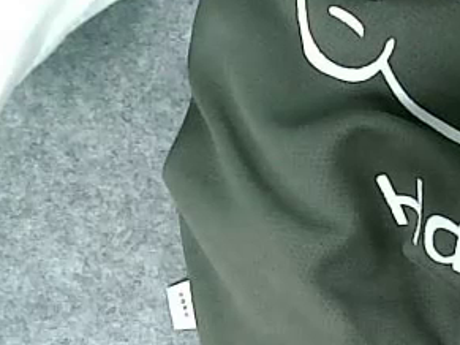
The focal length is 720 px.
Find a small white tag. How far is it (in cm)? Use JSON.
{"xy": [180, 295], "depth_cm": 18.9}
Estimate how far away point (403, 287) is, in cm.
16.9
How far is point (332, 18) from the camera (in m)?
0.15
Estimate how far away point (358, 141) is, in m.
0.16
